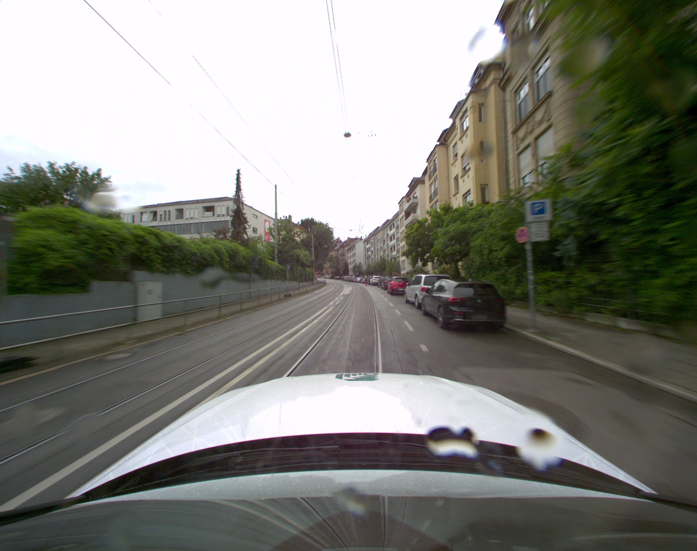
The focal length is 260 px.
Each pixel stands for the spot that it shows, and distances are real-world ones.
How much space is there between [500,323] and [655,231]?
12.2 ft

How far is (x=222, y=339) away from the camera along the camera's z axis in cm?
674

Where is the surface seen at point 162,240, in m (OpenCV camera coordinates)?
(-7.89, -1.36, 10.77)

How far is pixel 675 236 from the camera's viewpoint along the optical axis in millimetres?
5360

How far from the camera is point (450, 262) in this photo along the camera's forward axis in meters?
24.0

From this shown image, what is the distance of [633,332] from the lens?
6.07m

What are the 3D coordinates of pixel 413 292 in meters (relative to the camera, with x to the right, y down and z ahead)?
(3.00, 0.90, 12.96)

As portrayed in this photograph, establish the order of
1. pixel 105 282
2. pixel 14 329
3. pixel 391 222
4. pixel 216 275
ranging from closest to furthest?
pixel 14 329, pixel 105 282, pixel 216 275, pixel 391 222

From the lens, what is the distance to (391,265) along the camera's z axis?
193ft

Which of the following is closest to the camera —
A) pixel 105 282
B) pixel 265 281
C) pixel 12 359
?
pixel 12 359

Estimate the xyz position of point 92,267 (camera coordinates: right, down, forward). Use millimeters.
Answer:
(-8424, -202, 8425)

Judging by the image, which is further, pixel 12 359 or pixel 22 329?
pixel 22 329

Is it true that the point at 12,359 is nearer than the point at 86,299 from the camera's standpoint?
Yes

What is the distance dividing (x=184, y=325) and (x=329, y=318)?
4884 millimetres

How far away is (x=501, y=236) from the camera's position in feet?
34.8

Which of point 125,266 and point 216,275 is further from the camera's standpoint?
point 216,275

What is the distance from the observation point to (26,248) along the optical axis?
671 centimetres

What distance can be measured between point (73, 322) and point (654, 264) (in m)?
15.2

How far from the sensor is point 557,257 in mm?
9669

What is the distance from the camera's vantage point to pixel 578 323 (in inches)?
286

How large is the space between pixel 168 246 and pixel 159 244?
24.8 inches

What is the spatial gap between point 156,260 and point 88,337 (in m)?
4.15

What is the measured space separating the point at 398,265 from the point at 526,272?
156 ft
